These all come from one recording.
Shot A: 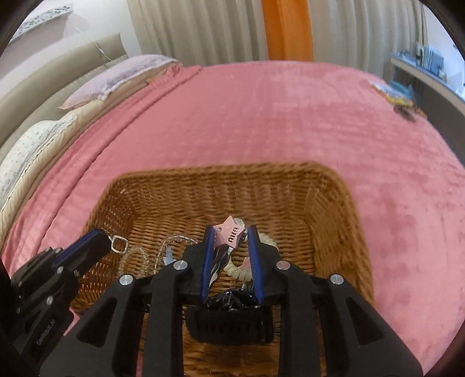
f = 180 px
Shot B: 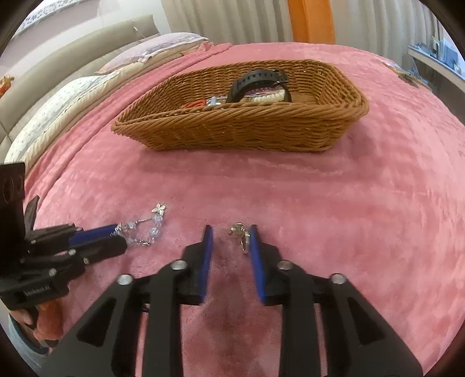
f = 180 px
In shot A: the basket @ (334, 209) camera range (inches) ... 5.7
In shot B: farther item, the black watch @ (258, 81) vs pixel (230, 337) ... black watch @ (258, 81)
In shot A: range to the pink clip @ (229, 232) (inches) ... 4.7
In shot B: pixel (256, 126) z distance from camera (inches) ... 5.7
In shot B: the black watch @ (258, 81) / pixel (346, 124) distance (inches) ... 3.2
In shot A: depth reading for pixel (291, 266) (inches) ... 3.0
